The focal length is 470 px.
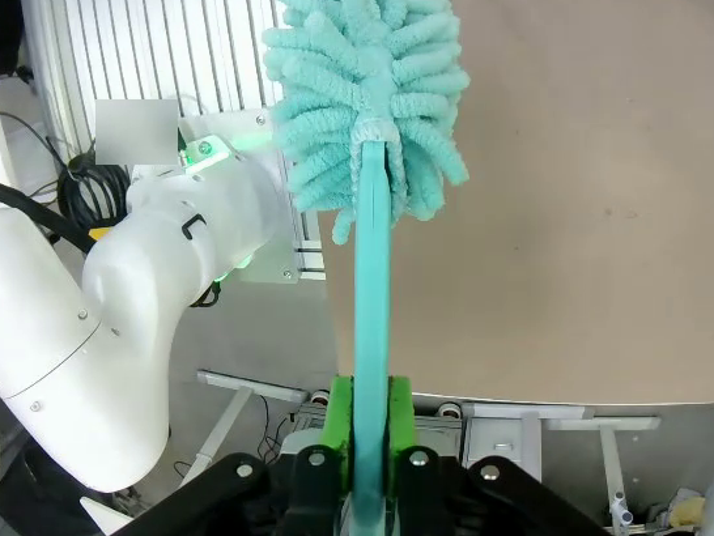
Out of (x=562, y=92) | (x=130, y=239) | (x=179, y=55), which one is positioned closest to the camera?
(x=562, y=92)

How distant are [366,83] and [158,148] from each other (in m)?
0.53

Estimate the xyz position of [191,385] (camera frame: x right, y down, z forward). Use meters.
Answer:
(-0.754, 0.538, 2.026)

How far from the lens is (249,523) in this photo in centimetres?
9.7

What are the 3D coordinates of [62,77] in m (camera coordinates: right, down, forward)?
(-0.439, -0.286, 0.570)

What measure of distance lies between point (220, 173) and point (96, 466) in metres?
0.34

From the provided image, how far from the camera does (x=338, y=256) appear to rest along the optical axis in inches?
17.63

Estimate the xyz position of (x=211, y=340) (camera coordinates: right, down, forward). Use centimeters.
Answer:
(-59.6, 29.9, 185.9)

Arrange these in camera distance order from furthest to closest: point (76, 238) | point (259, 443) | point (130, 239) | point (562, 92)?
point (259, 443) > point (76, 238) > point (130, 239) > point (562, 92)

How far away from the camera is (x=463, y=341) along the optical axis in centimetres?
46.2

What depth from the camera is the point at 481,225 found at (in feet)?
1.31

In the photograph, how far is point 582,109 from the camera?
0.33 metres

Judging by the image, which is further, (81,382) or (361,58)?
(81,382)

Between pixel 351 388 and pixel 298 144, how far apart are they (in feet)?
0.23

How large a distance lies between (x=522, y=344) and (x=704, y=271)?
0.20 metres

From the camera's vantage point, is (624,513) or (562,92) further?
(624,513)

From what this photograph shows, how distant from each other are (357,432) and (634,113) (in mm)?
342

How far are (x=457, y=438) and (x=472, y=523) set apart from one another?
1505 millimetres

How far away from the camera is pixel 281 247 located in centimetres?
61.2

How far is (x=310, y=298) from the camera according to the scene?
1.62m

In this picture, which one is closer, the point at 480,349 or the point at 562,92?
the point at 562,92

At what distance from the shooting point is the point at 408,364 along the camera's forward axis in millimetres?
491

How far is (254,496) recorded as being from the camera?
9.6 cm
